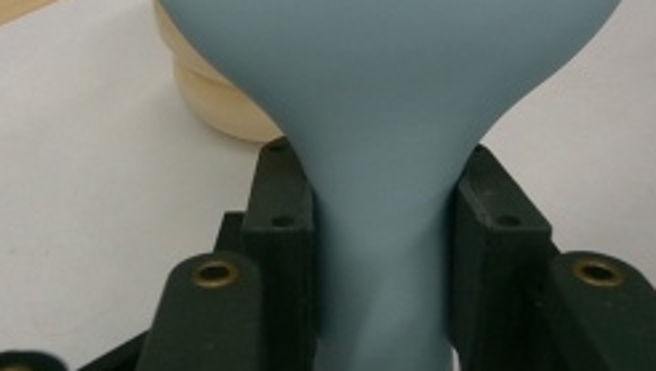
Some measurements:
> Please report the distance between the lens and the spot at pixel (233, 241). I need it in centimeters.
Approximately 9 centimeters
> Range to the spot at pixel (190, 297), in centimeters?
Approximately 7 centimeters
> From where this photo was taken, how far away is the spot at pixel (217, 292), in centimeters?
Approximately 7 centimeters
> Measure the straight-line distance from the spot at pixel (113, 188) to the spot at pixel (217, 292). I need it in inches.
Approximately 8 inches
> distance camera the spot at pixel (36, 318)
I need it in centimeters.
Approximately 22 centimeters
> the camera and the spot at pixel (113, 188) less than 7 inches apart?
No
